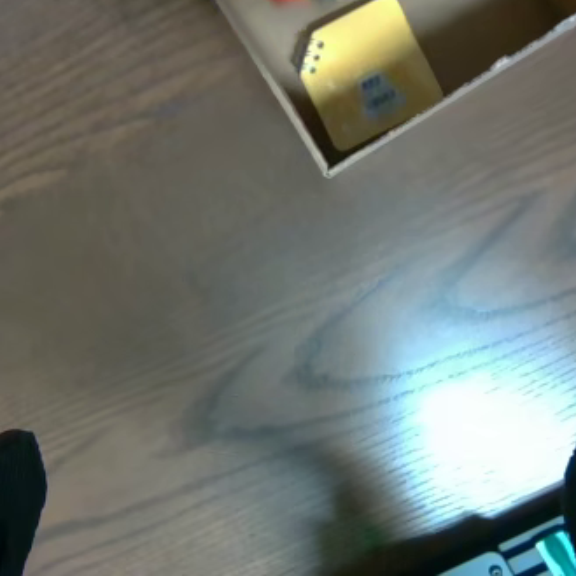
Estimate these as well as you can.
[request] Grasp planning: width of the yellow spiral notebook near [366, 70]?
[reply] 80 mm
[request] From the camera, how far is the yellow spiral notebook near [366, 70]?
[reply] 382 mm
